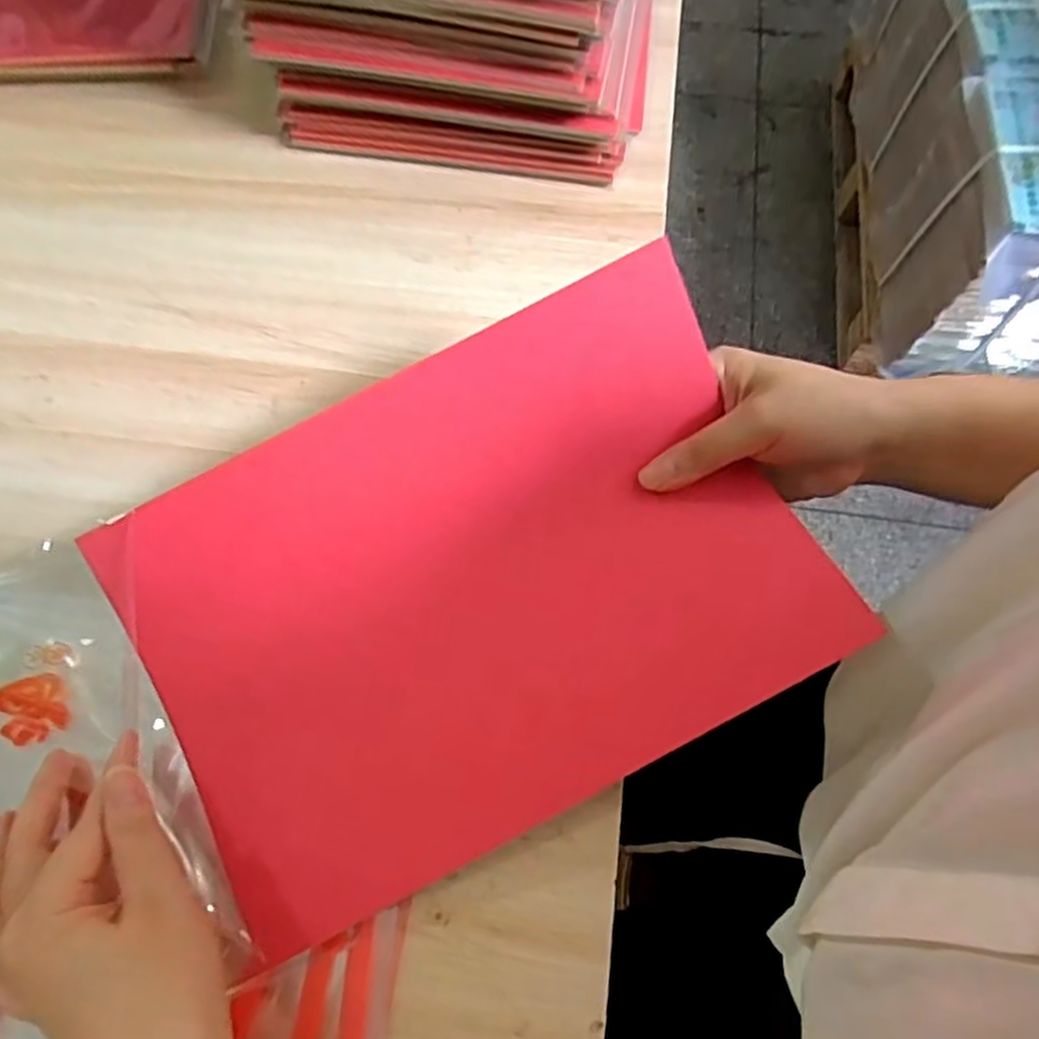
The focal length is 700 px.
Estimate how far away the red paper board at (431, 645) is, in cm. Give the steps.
Edges: (221, 869), (828, 553)
Actual size ≈ 30.5 cm
Apparent size = sqrt((828 - 221)^2 + (869 - 553)^2) = 684 px
Depth = focal length * actual size / apparent size = 700 * 30.5 / 684 = 31.2 cm
